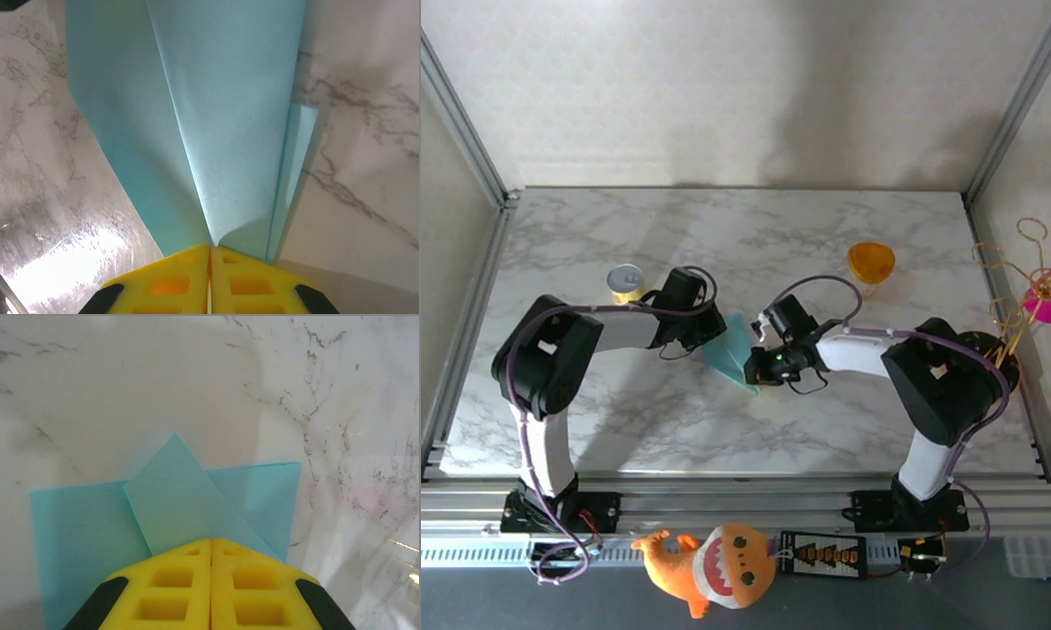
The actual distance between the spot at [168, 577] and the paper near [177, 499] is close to 2.3 cm.
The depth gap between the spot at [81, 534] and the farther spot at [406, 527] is 18.4 cm.
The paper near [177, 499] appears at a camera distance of 8.0 cm.
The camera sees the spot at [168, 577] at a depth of 7.1 cm.
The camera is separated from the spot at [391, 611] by 28.8 cm.
